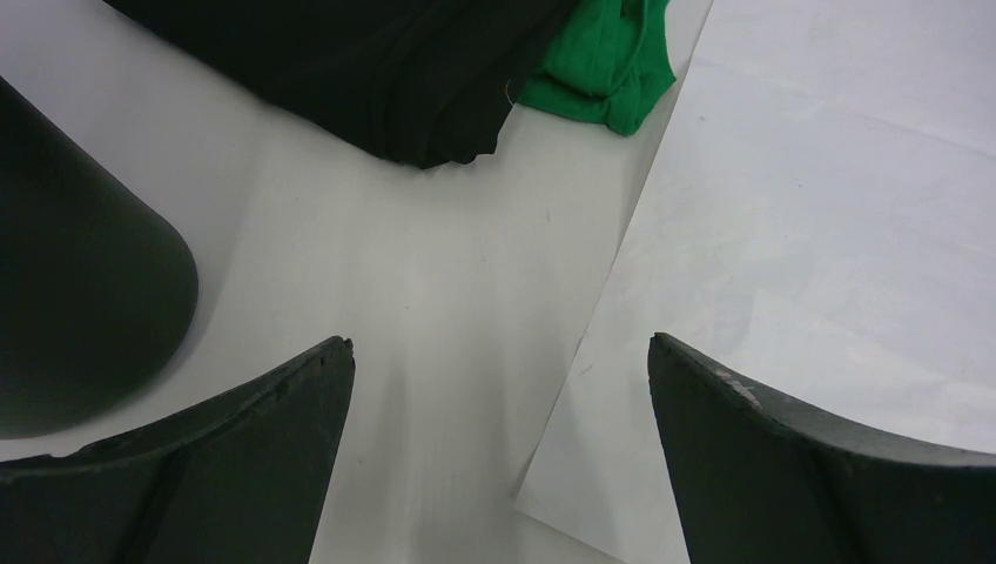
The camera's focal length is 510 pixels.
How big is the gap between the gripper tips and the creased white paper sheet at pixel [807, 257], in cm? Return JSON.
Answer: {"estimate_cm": 16.0}
